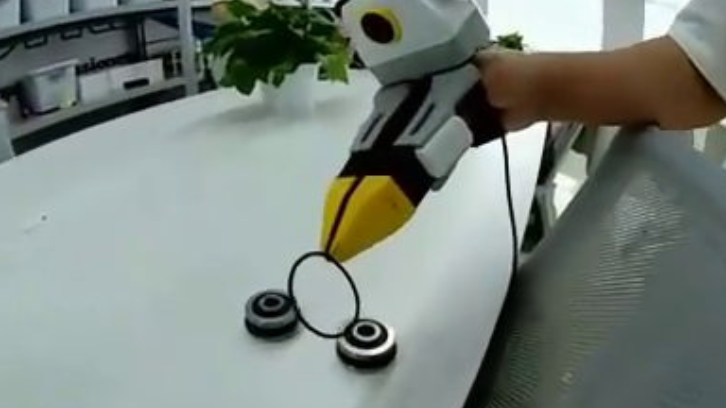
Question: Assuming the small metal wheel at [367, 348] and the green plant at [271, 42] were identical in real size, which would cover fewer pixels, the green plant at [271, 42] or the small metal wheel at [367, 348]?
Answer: The green plant.

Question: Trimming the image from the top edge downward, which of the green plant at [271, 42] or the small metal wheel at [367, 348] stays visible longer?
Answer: The small metal wheel.

